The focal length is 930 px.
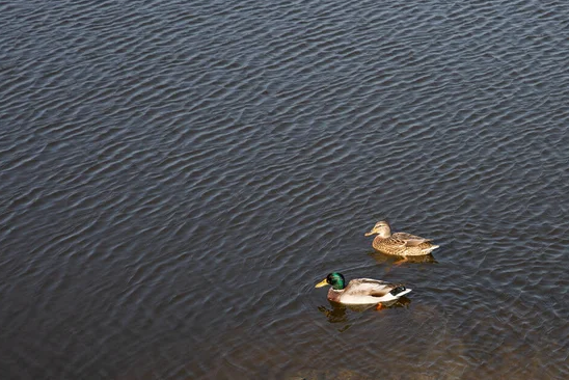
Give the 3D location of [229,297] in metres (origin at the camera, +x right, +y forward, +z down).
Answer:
(-1.02, 17.52, 2.02)

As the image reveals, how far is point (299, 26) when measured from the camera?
89.2ft

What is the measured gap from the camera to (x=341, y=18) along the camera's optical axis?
27.6m

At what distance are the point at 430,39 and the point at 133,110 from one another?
28.2 feet

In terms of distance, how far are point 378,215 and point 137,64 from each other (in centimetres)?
925

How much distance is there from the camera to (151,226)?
1949cm

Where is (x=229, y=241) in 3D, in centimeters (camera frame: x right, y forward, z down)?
(-111, 1902, 105)

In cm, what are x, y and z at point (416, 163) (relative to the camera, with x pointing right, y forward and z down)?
(301, 2120, -60)

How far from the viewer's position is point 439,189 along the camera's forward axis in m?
20.2

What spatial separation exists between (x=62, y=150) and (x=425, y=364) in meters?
10.7

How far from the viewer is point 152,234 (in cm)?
1929

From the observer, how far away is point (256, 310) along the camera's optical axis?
56.3ft

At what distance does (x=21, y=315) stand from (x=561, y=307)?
32.3 feet

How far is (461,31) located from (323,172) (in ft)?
26.1

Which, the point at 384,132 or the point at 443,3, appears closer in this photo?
the point at 384,132

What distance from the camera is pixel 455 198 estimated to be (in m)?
19.9

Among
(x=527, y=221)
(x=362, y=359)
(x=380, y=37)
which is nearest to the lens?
(x=362, y=359)

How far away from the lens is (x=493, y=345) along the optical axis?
16078 mm

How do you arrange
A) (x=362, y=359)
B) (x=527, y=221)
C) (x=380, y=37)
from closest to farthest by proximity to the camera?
(x=362, y=359), (x=527, y=221), (x=380, y=37)

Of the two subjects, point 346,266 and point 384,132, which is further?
point 384,132

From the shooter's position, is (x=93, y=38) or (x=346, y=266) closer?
(x=346, y=266)

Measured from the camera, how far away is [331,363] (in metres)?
15.9

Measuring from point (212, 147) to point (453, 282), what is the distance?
7149 millimetres
